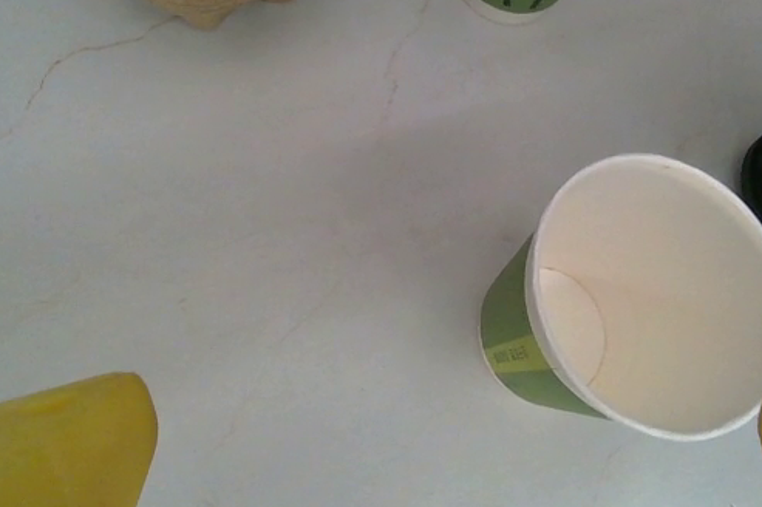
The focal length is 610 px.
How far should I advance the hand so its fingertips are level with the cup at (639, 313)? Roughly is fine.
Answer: The cup at (639, 313) is 0.14 metres ahead.
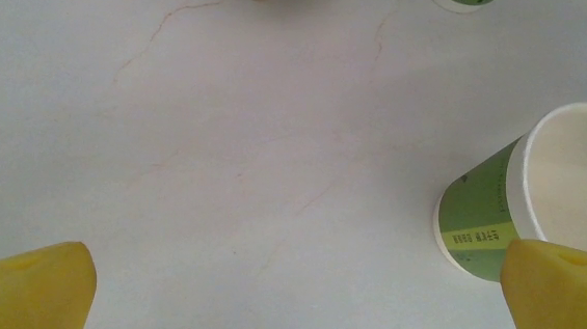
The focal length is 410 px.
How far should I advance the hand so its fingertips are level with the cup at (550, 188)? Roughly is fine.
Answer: The cup at (550, 188) is 0.12 metres ahead.
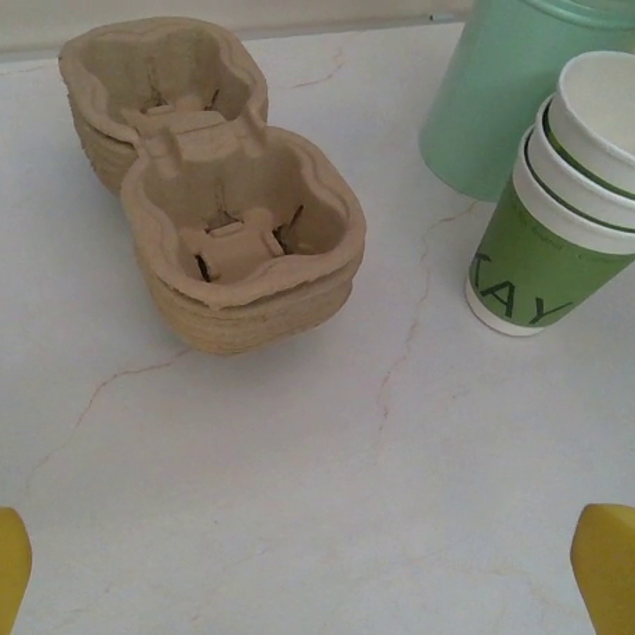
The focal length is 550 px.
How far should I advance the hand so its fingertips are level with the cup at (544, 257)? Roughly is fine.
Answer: The cup at (544, 257) is 0.20 metres ahead.
